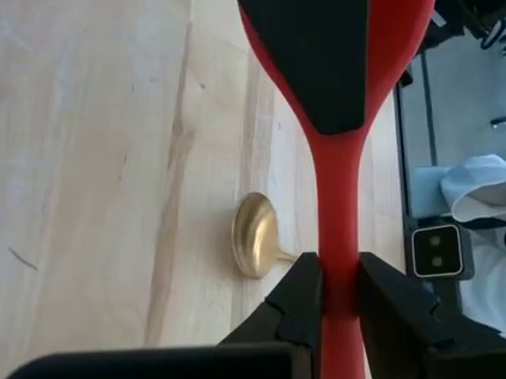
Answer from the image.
From where the picture was taken, the red silicone spoon is about 3.2 inches away.
To aim the arm at the red silicone spoon, jog it 0.1 inches left and 2.2 inches up.
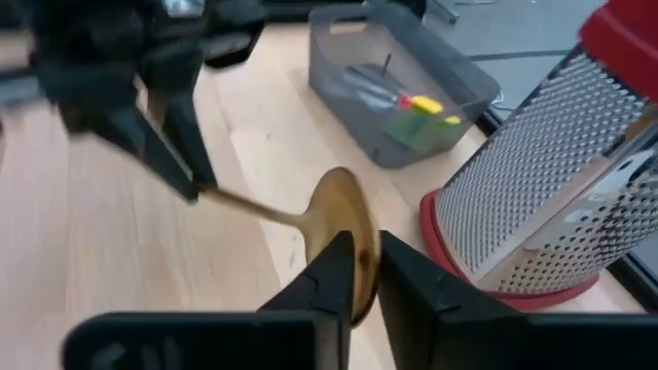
From where the picture was taken, the long-handled gold metal spoon is about 5.0 inches away.
To aim the arm at the long-handled gold metal spoon, jog it 0.3 inches left and 0.0 inches up.
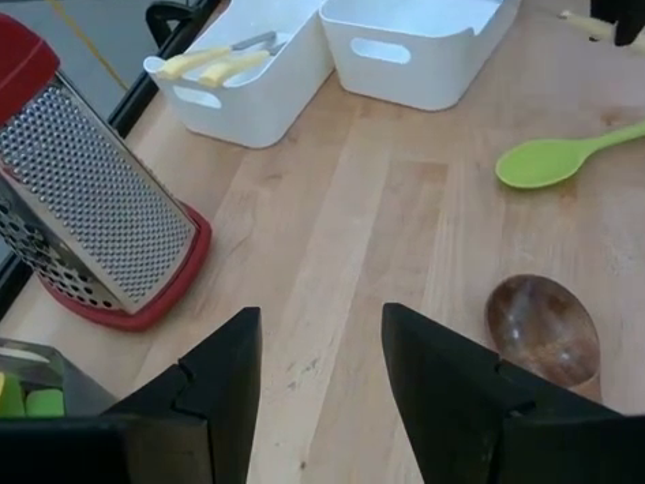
From where the picture was taken, the yellow-handled knife located at (235, 66) is about 15.0 inches away.
To aim the arm at the pale yellow handle located at (186, 62), jog it 3.6 inches left and 2.9 inches up.
